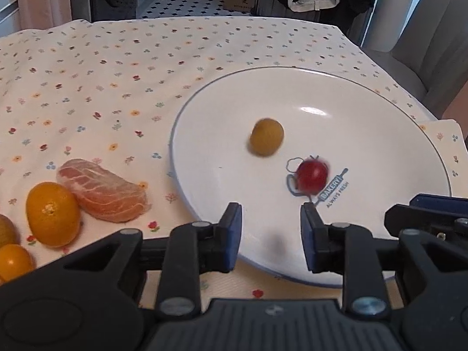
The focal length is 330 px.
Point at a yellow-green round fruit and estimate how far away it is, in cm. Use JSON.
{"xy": [267, 137], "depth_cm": 24.5}
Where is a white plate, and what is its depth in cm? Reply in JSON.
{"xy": [369, 120], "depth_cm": 28.7}
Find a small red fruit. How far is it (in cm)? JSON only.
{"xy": [312, 175], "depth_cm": 22.5}
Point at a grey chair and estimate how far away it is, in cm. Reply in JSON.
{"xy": [452, 27], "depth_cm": 93.1}
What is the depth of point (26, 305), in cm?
4.8
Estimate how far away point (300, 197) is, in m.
0.232
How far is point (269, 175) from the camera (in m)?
0.241
